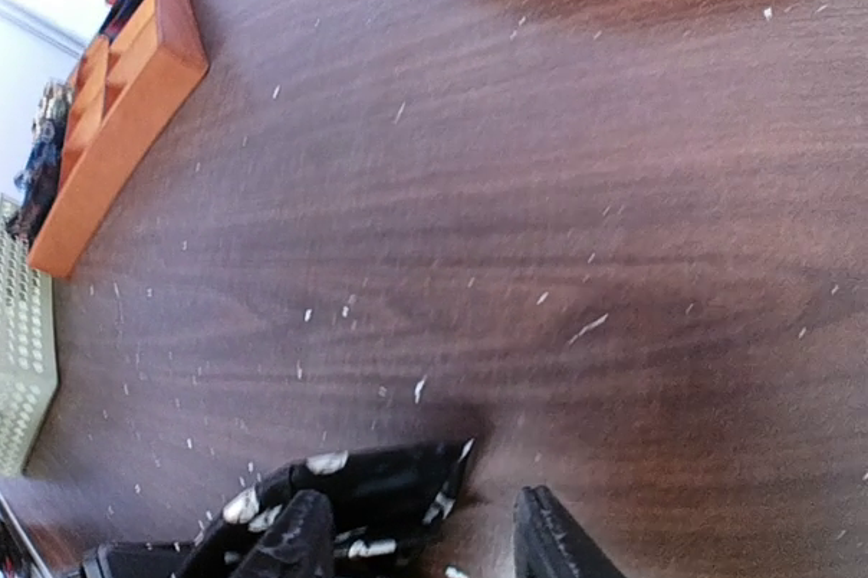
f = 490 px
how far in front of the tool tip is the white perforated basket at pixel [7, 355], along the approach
20.0 cm
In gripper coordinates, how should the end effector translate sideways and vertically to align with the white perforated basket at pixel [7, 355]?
left 36.8 cm, down 12.8 cm
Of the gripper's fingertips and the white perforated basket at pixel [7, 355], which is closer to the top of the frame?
the white perforated basket at pixel [7, 355]
